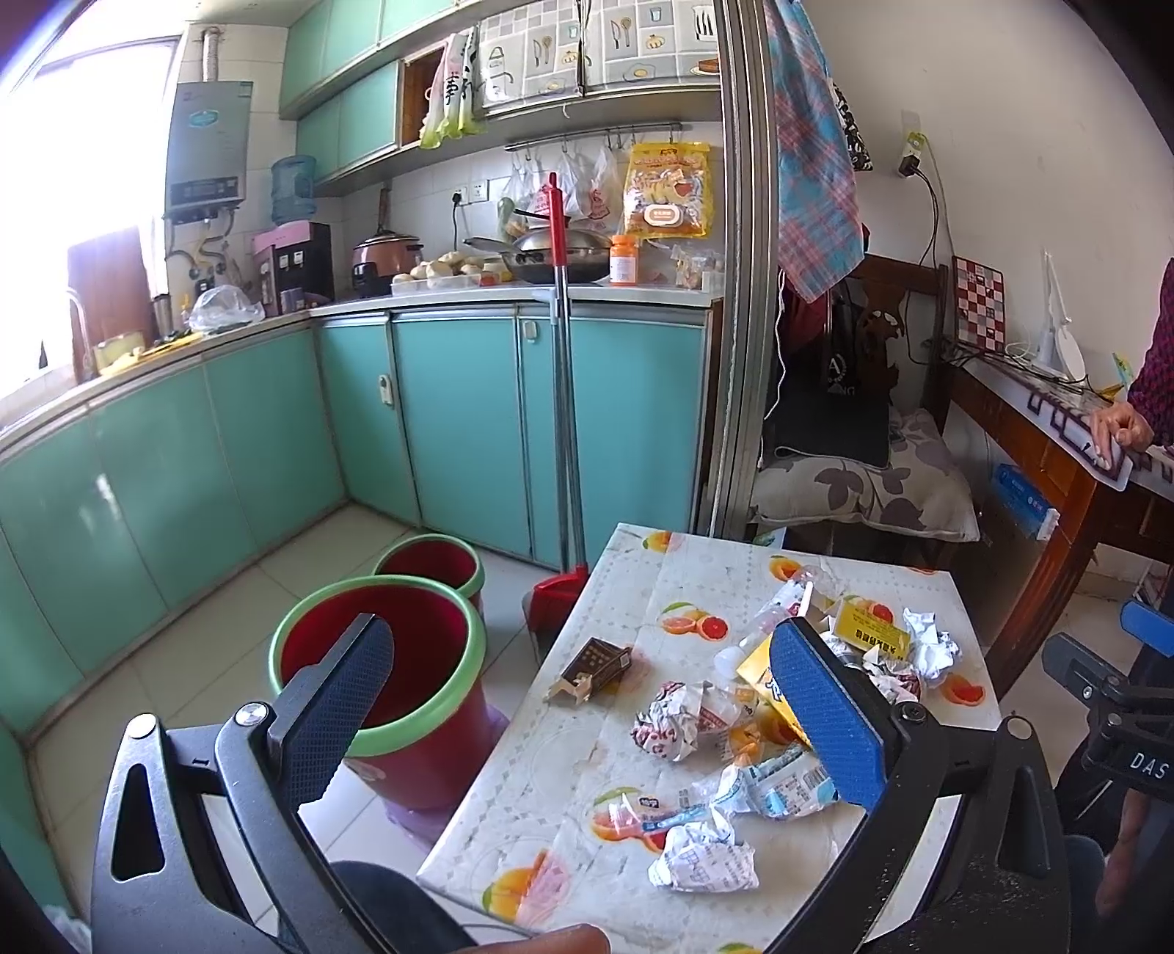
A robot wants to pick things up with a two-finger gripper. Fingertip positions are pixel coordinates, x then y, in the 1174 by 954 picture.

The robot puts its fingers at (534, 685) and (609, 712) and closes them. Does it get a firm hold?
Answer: Yes

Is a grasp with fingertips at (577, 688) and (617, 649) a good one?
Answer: No

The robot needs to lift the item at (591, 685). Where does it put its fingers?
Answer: [[564, 663], [619, 688]]

